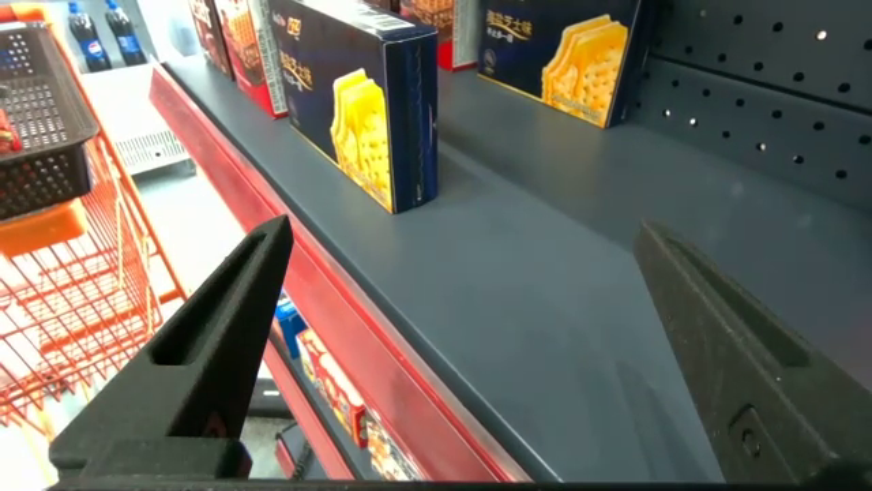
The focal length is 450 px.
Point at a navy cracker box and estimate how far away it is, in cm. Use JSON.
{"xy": [564, 47], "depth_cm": 39.4}
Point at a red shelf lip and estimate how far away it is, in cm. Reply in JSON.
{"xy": [440, 435], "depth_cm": 19.0}
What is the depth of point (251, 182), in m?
0.315
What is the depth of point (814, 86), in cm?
31.0
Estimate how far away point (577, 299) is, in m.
0.241
